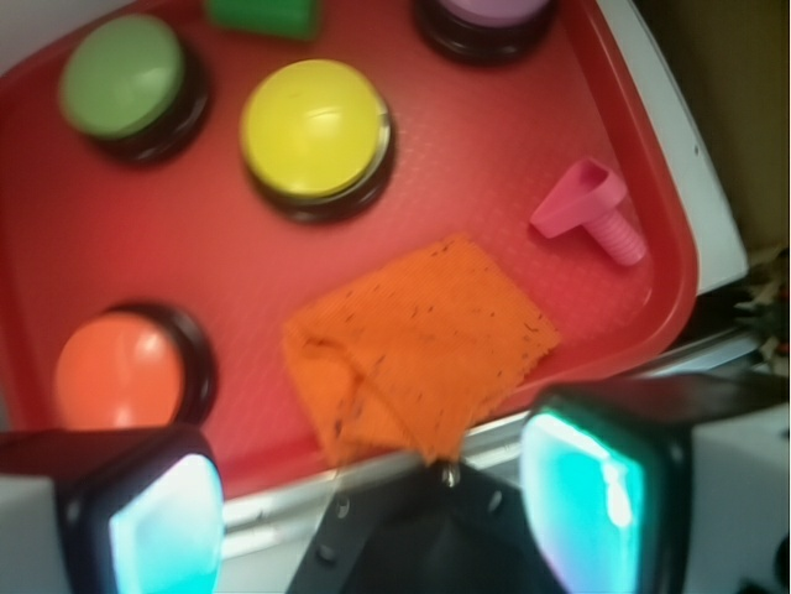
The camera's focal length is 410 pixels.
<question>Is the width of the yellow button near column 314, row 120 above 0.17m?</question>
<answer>Nope.</answer>
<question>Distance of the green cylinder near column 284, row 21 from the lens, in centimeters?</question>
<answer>22cm.</answer>
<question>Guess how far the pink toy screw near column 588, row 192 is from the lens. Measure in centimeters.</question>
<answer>22cm.</answer>
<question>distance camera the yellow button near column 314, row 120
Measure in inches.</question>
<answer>8in.</answer>
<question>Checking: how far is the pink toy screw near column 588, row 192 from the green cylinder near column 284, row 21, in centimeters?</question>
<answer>19cm.</answer>
